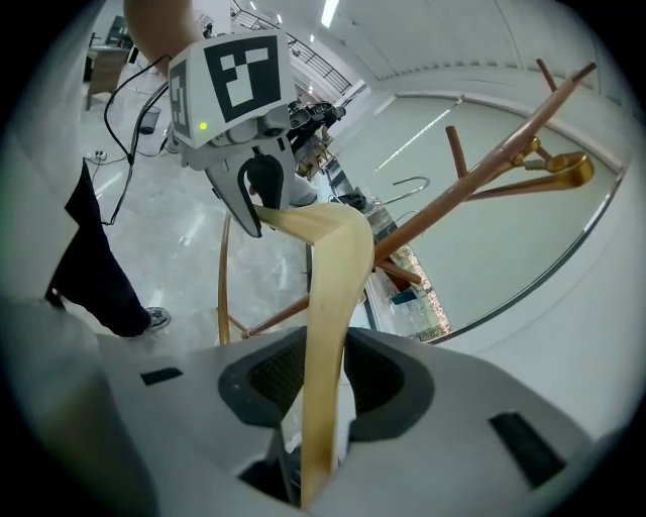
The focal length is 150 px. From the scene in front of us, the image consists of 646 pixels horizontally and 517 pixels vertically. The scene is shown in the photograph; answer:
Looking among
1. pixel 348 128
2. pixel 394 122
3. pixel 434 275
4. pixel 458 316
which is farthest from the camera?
pixel 348 128

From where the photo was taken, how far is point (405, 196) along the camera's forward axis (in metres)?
1.192

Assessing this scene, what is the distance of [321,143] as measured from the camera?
281.9cm

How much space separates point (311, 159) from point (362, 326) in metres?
3.139

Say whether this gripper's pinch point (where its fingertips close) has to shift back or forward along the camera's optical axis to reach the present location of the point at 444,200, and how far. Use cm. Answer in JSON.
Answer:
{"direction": "forward", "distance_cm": 9.5}

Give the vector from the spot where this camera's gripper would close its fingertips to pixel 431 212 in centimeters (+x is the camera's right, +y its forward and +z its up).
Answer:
(17.9, 11.0, 12.0)

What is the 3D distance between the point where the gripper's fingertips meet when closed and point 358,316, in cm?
107.1

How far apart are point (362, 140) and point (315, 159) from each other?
103.8cm

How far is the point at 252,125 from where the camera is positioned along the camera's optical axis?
0.324ft

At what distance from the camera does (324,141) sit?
9.575 feet

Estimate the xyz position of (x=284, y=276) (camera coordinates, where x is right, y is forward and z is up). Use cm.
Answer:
(-36.9, 129.2, -19.6)

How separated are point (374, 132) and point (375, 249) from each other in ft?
8.896

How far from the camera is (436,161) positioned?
102.8 centimetres

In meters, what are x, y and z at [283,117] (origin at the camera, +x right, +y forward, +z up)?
(-0.037, 0.102, 0.117)

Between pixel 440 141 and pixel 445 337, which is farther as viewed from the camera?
pixel 440 141

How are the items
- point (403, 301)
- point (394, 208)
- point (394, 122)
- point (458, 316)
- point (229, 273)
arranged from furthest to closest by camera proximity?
point (394, 122)
point (394, 208)
point (229, 273)
point (458, 316)
point (403, 301)

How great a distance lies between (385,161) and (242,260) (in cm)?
183.4

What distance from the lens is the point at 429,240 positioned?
89.7 centimetres

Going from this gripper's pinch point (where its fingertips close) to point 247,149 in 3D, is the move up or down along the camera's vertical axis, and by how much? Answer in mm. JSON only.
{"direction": "up", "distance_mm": 150}

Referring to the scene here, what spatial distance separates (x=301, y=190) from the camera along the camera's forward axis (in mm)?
1875

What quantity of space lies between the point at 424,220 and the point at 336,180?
2649 millimetres

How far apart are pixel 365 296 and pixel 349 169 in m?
1.931

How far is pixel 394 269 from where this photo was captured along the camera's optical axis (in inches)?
10.87

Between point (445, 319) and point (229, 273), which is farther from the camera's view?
point (229, 273)

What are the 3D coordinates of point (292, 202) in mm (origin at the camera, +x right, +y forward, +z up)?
(-472, 2016, 707)

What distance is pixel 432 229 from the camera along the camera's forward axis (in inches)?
35.52

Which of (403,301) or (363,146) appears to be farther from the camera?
(363,146)
